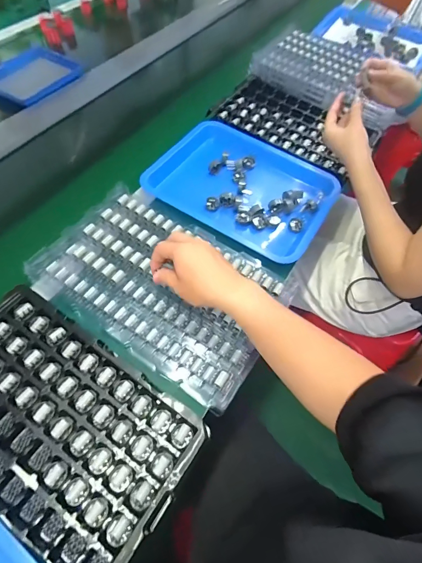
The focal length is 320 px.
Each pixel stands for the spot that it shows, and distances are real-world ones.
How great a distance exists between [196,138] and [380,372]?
22.57 inches

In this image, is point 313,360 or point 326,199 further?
point 326,199

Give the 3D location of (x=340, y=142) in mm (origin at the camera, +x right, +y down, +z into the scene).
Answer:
(224, -242, 569)

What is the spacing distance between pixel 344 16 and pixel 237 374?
48.86 inches

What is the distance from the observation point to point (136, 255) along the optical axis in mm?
519

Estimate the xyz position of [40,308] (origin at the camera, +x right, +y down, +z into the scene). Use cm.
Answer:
(-24.8, 4.0, 45.9)

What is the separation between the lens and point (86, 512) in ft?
1.145

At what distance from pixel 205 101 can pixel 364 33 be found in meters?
0.981

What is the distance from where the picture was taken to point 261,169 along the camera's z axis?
690mm

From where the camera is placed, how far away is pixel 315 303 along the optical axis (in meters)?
0.782

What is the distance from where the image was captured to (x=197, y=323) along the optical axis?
477mm

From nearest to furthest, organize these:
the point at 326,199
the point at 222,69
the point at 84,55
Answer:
the point at 326,199 → the point at 84,55 → the point at 222,69

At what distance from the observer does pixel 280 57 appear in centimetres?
84.9

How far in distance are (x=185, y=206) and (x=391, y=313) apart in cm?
49.0

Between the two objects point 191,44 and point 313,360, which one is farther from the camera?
point 191,44

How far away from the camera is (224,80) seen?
191.1 cm

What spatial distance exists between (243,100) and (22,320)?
0.696 metres

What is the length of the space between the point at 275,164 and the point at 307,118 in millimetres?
186

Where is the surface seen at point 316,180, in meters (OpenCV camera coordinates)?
(0.213, -0.203, 0.657)

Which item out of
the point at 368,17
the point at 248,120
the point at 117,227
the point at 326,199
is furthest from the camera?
the point at 368,17

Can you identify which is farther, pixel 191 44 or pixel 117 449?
pixel 191 44

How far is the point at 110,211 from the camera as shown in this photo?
56.0cm

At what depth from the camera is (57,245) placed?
51.3cm
